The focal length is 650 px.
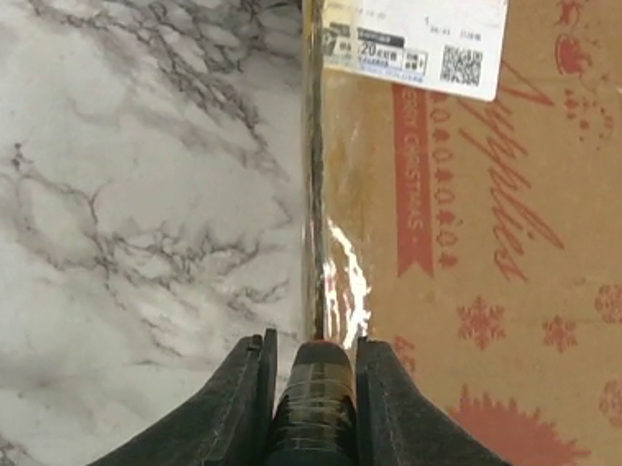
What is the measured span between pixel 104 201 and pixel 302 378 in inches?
10.52

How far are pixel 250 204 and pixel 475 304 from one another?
172 millimetres

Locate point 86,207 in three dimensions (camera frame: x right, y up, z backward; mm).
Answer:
(-124, 14, -365)

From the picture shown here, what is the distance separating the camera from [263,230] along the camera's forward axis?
14.46 inches

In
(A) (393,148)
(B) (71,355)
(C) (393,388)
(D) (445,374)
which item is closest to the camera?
(C) (393,388)

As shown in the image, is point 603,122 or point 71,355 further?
point 71,355

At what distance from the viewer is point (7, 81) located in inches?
15.13

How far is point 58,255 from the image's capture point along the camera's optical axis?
0.357m

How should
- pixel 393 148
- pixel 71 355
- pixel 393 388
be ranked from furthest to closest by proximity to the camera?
pixel 71 355
pixel 393 148
pixel 393 388

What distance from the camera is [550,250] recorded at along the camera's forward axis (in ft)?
0.794

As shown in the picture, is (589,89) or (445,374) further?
(589,89)

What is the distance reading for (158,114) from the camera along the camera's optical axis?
384mm

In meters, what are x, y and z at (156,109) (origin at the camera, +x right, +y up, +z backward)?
(-0.089, 0.072, -0.385)

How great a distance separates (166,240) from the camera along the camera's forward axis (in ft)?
1.190

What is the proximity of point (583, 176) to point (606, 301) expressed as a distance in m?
0.050

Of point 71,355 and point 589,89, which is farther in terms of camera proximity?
point 71,355

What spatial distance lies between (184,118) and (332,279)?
7.48 inches

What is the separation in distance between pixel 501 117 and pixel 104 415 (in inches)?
9.63

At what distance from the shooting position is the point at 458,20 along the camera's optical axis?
0.267 metres

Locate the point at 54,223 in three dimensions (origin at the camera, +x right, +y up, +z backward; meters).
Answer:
(-0.140, 0.005, -0.362)

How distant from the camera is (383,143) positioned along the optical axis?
9.83 inches

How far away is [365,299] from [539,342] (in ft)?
0.219

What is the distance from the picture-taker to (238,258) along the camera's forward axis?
1.188 ft
